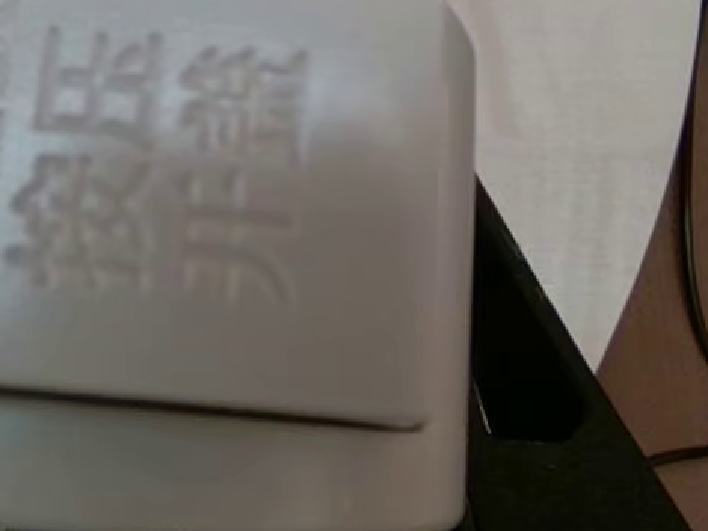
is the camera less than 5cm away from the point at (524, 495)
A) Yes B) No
B)
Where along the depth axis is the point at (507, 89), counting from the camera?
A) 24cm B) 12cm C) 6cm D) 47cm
A)
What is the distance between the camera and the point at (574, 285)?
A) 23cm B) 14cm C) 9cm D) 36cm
A)
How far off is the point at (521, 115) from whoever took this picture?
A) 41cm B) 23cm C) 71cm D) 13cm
B)
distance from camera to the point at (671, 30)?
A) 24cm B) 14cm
A)
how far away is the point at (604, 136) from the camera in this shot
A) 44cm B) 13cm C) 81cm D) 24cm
D)
